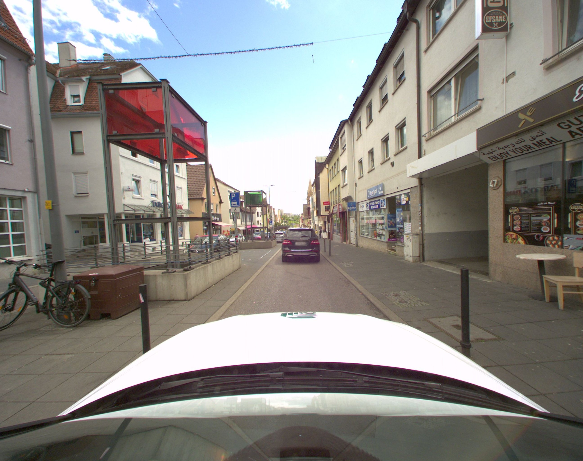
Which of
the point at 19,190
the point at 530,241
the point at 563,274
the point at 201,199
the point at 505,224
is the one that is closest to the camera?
the point at 563,274

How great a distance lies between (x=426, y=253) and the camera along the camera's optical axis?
8125 millimetres

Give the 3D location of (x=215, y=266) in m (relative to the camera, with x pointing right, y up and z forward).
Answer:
(-2.39, -1.08, 6.48)

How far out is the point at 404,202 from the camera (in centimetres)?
957

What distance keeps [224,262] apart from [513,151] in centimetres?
795

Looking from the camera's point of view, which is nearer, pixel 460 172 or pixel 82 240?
pixel 460 172

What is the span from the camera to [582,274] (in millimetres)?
3529

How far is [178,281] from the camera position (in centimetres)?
493

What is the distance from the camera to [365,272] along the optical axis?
7396mm

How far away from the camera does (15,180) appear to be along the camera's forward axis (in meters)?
9.66

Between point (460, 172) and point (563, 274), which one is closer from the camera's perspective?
point (563, 274)

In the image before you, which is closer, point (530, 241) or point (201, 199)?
point (530, 241)

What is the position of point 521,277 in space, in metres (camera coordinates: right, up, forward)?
(4.79, -1.02, 4.64)

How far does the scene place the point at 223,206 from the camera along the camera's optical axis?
40.2m

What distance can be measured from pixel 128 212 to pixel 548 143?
2084cm

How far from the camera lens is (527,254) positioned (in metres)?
4.32

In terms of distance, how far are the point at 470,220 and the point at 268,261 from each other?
8.45 m

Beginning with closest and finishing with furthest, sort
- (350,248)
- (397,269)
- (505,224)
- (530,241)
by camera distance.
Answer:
(530,241) → (505,224) → (397,269) → (350,248)

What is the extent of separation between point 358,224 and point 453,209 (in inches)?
332

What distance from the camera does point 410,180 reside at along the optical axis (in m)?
8.84

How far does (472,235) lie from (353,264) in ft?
14.6

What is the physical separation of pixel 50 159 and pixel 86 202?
16.1 meters

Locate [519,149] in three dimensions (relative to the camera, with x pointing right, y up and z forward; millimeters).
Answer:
(4585, 1601, 4457)
